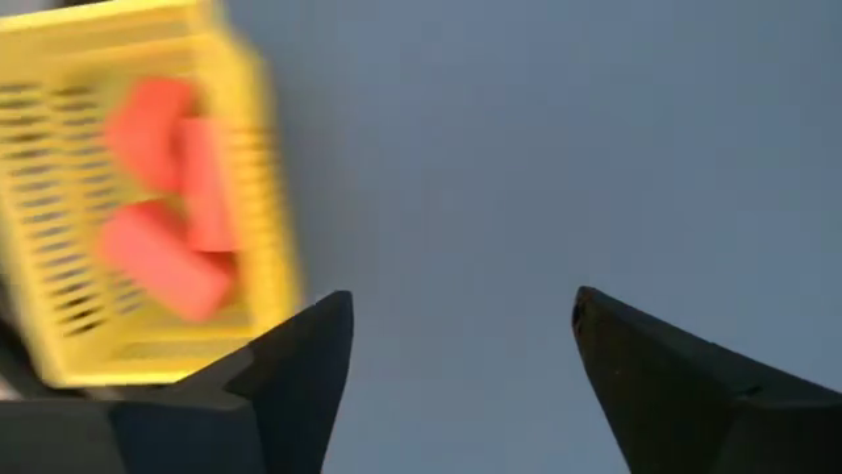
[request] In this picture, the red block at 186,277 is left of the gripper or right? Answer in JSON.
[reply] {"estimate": "left"}
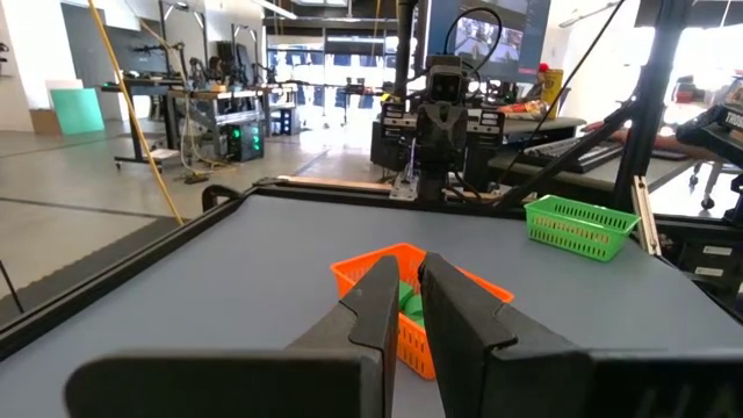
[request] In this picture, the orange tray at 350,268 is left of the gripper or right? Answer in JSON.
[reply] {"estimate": "left"}
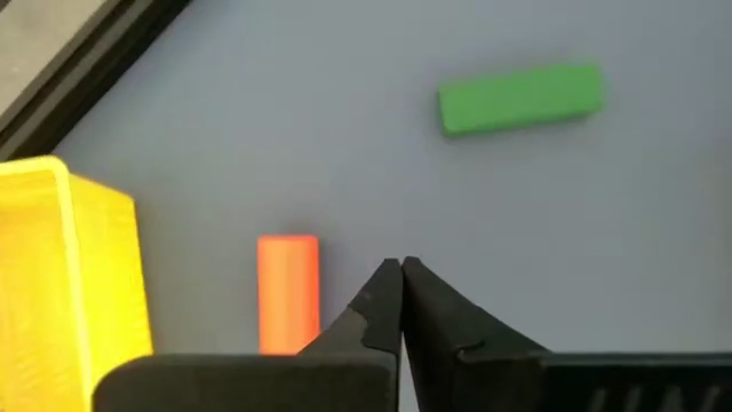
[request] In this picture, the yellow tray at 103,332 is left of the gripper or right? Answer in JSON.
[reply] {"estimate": "left"}
